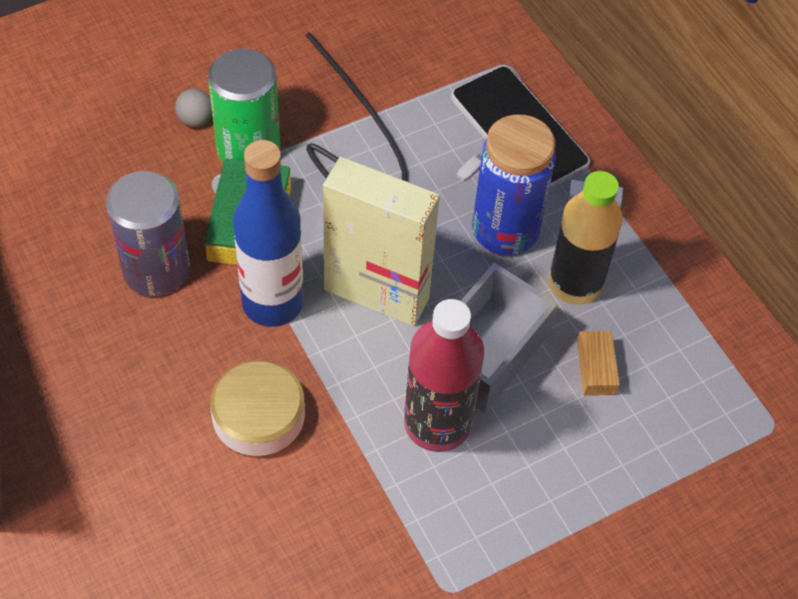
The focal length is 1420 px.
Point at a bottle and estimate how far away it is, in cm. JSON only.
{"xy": [443, 378], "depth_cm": 119.1}
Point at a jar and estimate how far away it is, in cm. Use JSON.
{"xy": [513, 184], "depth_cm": 131.6}
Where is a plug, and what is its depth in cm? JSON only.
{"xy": [469, 168], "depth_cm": 147.2}
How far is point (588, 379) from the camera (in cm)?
132.8
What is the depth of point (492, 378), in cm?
128.6
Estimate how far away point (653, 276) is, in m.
1.416
